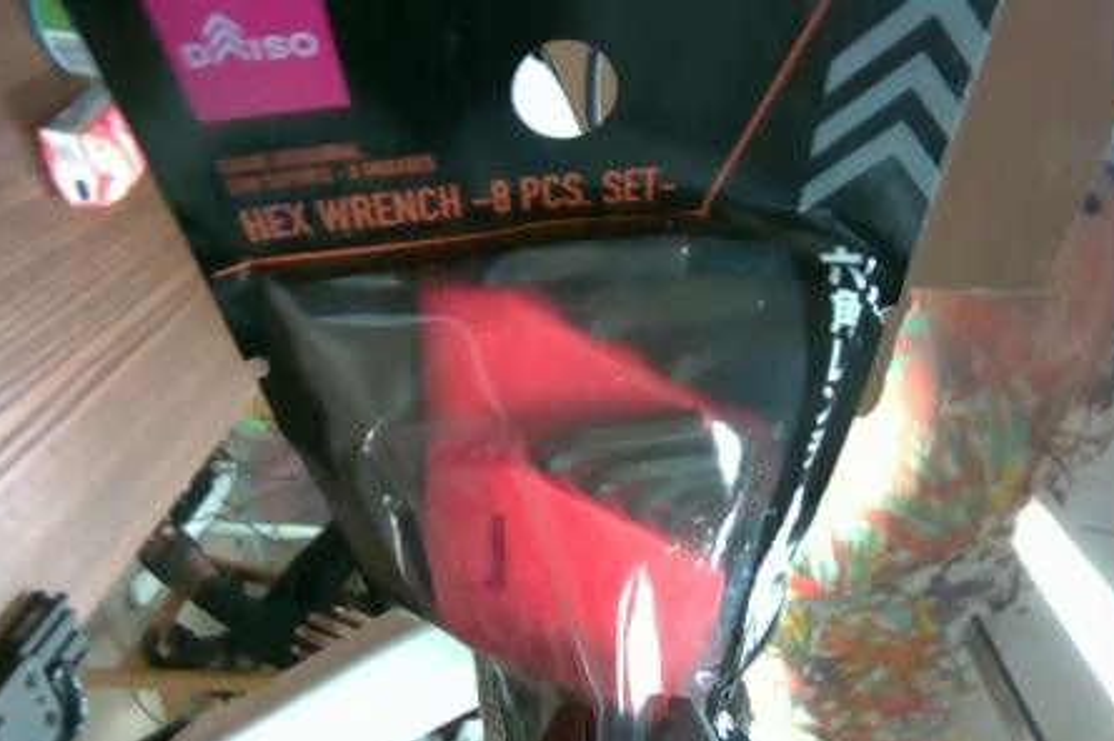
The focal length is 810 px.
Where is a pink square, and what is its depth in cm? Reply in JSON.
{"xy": [249, 48], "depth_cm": 8.0}
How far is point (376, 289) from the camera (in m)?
0.09
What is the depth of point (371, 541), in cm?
10.0
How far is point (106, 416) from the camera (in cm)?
56.7
